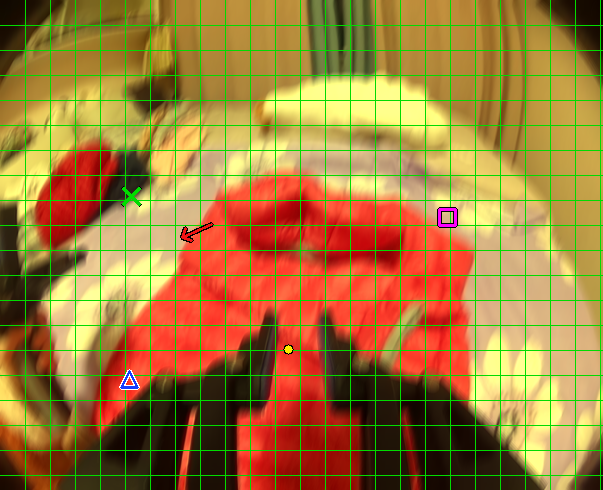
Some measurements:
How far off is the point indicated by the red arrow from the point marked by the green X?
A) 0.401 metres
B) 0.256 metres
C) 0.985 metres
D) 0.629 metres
A) 0.401 metres
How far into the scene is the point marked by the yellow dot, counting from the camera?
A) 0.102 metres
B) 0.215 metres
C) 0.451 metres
B) 0.215 metres
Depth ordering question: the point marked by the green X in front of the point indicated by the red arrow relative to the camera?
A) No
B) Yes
A) No
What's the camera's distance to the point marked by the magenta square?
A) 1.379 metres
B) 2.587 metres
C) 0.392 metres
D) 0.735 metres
C) 0.392 metres
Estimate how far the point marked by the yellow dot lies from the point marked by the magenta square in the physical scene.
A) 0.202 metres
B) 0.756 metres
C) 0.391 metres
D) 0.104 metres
C) 0.391 metres
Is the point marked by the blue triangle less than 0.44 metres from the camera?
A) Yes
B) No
A) Yes
